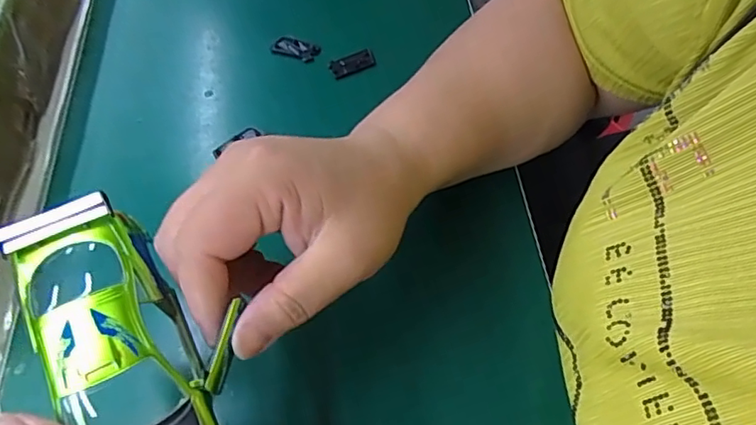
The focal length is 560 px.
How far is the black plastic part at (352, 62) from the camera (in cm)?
41.8
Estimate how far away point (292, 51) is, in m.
0.423
